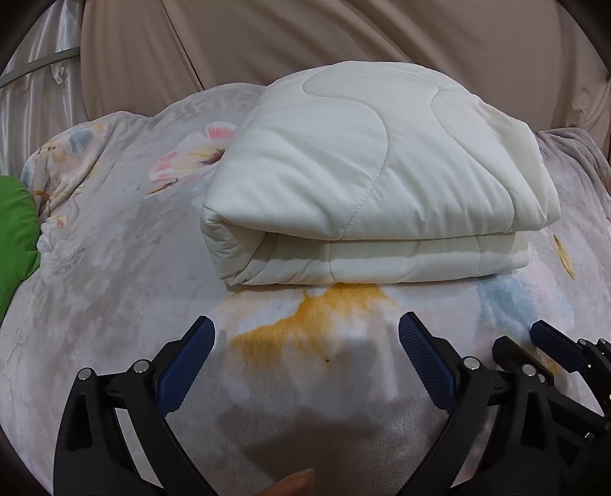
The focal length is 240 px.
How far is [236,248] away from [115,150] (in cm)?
53.2

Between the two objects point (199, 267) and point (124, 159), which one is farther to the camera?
point (124, 159)

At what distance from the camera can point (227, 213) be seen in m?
0.11

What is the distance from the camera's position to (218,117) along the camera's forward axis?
39.3 centimetres

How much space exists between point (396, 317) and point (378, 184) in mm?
86

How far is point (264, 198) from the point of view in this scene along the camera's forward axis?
115 millimetres

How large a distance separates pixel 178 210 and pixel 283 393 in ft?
0.73

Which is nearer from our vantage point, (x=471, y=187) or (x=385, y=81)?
(x=471, y=187)

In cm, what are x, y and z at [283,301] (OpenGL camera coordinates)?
(-1.4, -3.6, -15.7)

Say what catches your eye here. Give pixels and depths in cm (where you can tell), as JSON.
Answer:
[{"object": "metal rail", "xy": [38, 65]}, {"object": "floral bedspread", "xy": [115, 275], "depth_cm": 17.2}, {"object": "beige curtain", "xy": [306, 38]}, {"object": "cream quilted blanket", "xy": [367, 179], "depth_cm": 11.2}]

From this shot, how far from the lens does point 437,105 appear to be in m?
0.12

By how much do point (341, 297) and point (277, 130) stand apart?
0.12 m

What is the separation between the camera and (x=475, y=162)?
102 mm

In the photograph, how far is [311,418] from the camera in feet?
0.33

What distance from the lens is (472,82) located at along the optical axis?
34.1 centimetres

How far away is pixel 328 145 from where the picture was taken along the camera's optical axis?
0.379ft

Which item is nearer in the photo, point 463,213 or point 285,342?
point 463,213

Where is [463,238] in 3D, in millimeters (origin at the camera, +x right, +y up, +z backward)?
(112, 7, -138)
